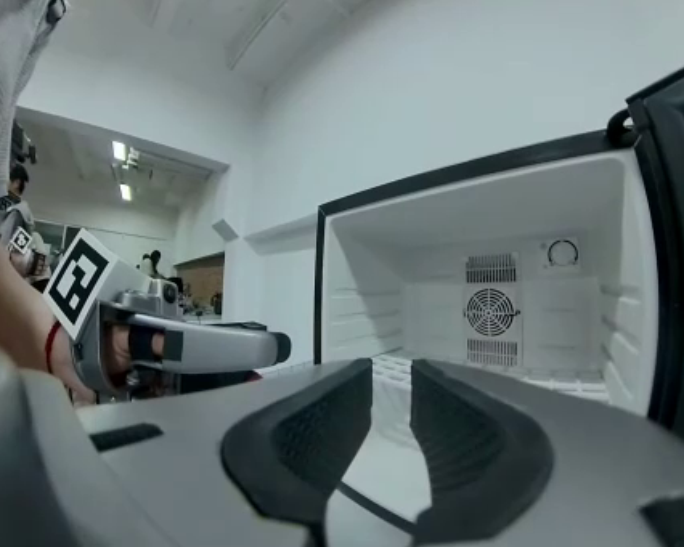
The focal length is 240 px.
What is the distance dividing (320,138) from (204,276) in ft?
9.620

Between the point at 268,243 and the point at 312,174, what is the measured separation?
0.866 m

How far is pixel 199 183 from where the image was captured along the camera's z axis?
417.4 cm

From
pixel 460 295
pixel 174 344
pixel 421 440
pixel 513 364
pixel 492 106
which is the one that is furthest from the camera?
pixel 492 106

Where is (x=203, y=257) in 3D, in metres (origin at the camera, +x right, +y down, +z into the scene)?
(-2.032, -0.197, 3.390)

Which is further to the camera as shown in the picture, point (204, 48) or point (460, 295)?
point (204, 48)

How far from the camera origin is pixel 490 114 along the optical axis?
646mm

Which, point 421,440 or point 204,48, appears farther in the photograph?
point 204,48

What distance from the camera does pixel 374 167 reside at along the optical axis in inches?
40.89

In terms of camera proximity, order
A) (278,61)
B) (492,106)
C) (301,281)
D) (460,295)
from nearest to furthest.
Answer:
1. (460,295)
2. (492,106)
3. (301,281)
4. (278,61)

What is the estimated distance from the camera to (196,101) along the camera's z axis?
1859 mm

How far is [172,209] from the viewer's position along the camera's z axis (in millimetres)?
5263

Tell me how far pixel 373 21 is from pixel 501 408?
2.008 metres

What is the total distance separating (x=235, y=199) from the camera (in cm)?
214.5

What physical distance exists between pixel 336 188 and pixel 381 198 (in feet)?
3.291

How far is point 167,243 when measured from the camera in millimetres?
5212

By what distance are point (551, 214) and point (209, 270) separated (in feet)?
12.232

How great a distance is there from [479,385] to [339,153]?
4.431 ft

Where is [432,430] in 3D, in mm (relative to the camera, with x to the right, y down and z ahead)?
(37, 70, 93)

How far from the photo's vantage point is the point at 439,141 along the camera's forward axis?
0.802 metres

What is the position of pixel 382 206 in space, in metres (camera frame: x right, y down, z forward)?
(0.051, -0.085, 0.293)

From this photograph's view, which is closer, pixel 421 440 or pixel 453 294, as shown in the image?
pixel 421 440

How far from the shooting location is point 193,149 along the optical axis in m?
1.901
